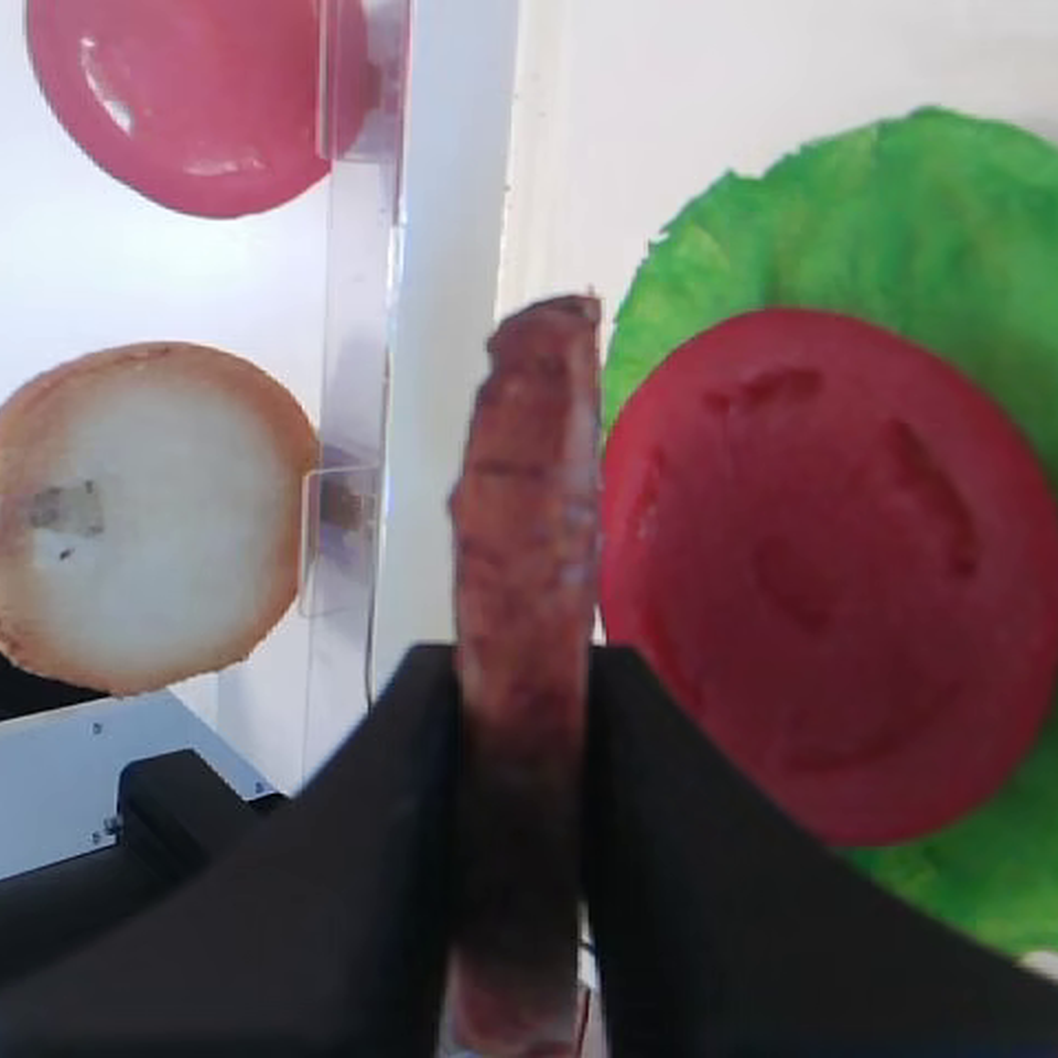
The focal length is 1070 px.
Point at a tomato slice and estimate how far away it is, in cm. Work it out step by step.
Location: (834, 563)
Endpoints: (650, 374), (1031, 744)
Span in pixels = sqrt((1031 - 650)^2 + (744 - 374)^2) = 531 px
Actual span: about 8.1 cm
Distance from the camera = focal length * actual span / span in pixels = 1070 * 8.1 / 531 = 16.3 cm
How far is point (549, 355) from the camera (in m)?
0.111
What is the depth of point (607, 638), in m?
0.196
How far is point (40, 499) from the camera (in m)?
0.260
